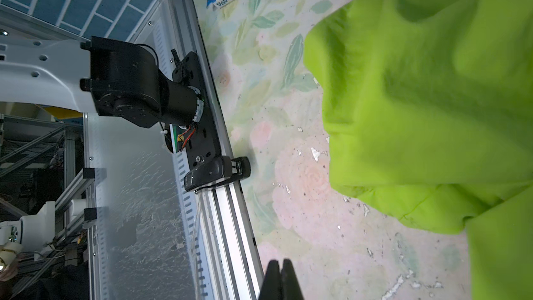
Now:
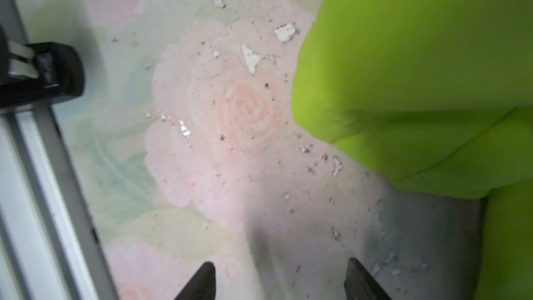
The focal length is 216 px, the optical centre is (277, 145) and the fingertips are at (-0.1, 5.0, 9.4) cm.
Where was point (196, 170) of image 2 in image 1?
[294, 210]
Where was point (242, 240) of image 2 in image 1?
[316, 250]
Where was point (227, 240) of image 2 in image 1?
[309, 249]
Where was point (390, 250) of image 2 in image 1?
[409, 269]
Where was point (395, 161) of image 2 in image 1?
[393, 208]
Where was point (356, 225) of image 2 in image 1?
[382, 249]
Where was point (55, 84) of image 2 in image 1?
[241, 173]
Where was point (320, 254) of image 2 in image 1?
[361, 265]
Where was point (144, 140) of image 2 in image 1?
[271, 195]
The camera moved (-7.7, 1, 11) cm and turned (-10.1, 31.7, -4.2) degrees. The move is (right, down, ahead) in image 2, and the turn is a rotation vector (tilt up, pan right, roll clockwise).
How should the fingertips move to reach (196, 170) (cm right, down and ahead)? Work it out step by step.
In image 1: (294, 210)
Lens distortion: small
With the camera's turn undone = (294, 210) rotated by (10.1, -31.7, 4.2) degrees = (164, 171)
Disparity in x = 164 - 196 = -32 px
Pixels from centre = 164 - 277 = -113 px
Depth = (focal length * move right - pixels from centre * move ahead) / disparity = (216 * (-7.7) - (-113) * 11) / (-32) = (-1663.2 - (-1243)) / (-32) = -420.2 / (-32) = 13.1 cm
Right of the camera = (x - centre x) * depth / focal length = (196 - 277) * 13.1 / 216 = -4.9 cm
Down from the camera = (y - centre y) * depth / focal length = (170 - 145) * 13.1 / 216 = 1.5 cm
Offset = (right, down, depth) - fingertips = (-4.9, 1.5, 13.1) - (-0.1, 5.0, 9.4) = (-4.8, -3.5, 3.7) cm
Is that point where the fingertips would close? no
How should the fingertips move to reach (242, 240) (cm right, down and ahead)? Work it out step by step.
In image 1: (316, 250)
Lens distortion: small
With the camera's turn undone = (316, 250) rotated by (10.1, -31.7, 4.2) degrees = (187, 209)
Disparity in x = 187 - 242 = -55 px
Pixels from centre = 187 - 277 = -90 px
Depth = (focal length * move right - pixels from centre * move ahead) / disparity = (216 * (-7.7) - (-90) * 11) / (-55) = (-1663.2 - (-990)) / (-55) = -673.2 / (-55) = 12.2 cm
Right of the camera ~ -2.0 cm
Down from the camera ~ 5.0 cm
Offset = (right, down, depth) - fingertips = (-2.0, 5.0, 12.2) - (-0.1, 5.0, 9.4) = (-1.9, 0.0, 2.8) cm
Is that point where the fingertips would close? no
